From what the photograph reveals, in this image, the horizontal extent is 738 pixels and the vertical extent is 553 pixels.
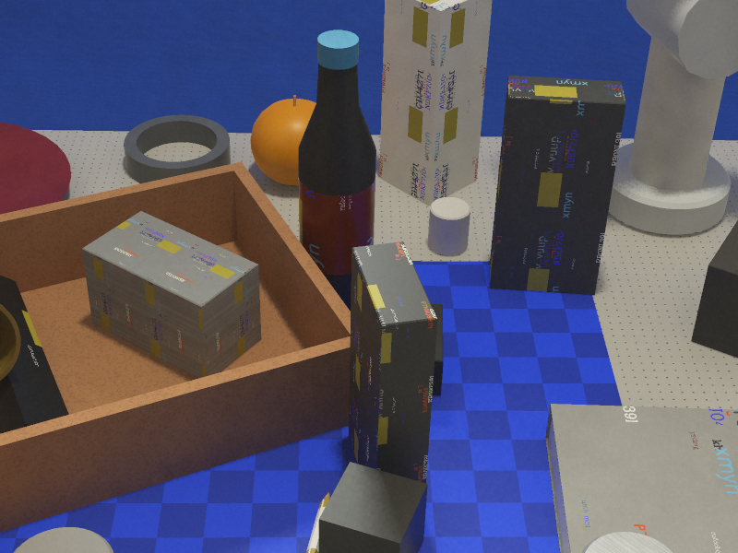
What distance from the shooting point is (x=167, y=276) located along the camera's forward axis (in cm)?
93.4

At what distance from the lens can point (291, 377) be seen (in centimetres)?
86.9

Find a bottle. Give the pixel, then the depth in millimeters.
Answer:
(337,166), 943 millimeters

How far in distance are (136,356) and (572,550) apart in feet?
1.23

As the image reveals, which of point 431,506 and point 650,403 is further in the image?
point 650,403

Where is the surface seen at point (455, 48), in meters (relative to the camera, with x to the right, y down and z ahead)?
(0.074, -0.196, 1.079)

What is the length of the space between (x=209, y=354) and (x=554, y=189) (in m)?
0.30

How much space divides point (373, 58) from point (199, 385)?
575 mm

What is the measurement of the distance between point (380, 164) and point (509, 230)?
0.20 metres

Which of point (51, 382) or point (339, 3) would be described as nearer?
point (51, 382)

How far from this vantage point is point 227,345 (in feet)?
3.13

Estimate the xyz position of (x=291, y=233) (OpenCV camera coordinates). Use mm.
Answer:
(-60, -34, 986)

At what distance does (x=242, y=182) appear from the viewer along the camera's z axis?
3.428ft

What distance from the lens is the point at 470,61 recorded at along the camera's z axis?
1.10 meters

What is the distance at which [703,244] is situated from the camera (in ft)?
3.67

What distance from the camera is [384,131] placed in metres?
1.16

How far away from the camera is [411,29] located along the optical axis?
3.534ft

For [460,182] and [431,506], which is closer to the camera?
[431,506]
